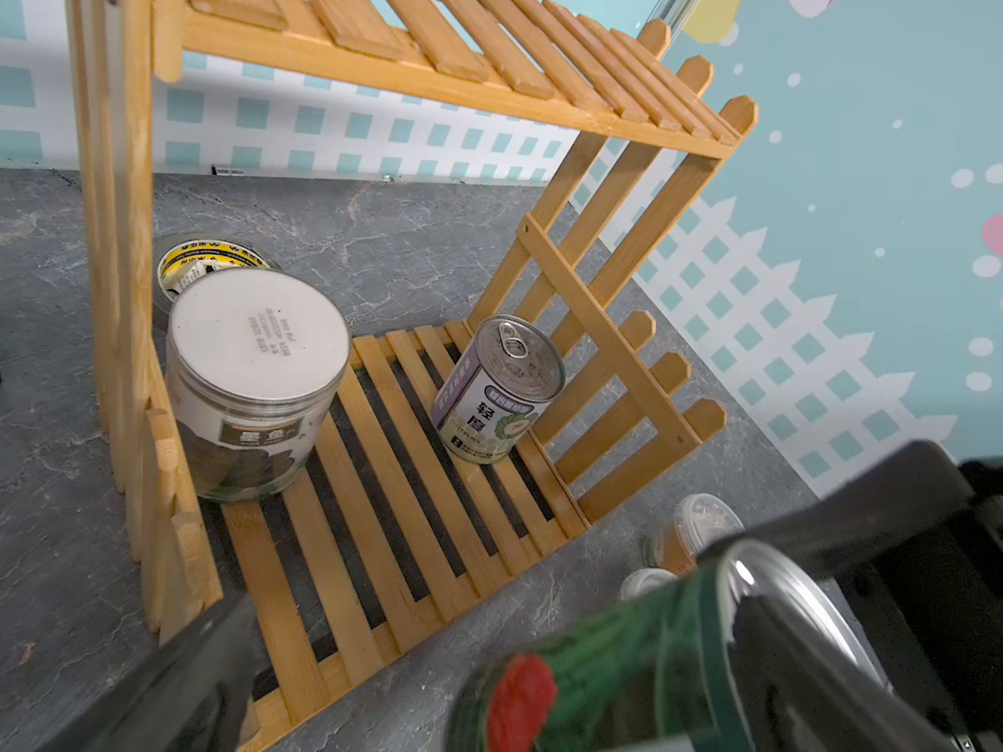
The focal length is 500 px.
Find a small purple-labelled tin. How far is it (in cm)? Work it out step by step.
Location: (508, 385)
Opposite edges: (460, 458), (538, 329)
Span in pixels = √((538 − 460)² + (458 − 329)²) = 151 px
Real span ≈ 11.0 cm
Distance = focal length × real span / span in pixels = 500 × 11.0 / 151 = 36.4 cm
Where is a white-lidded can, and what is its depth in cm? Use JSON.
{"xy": [258, 347], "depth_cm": 24.3}
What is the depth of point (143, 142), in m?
0.11
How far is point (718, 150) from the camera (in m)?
0.27
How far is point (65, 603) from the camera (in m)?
0.24
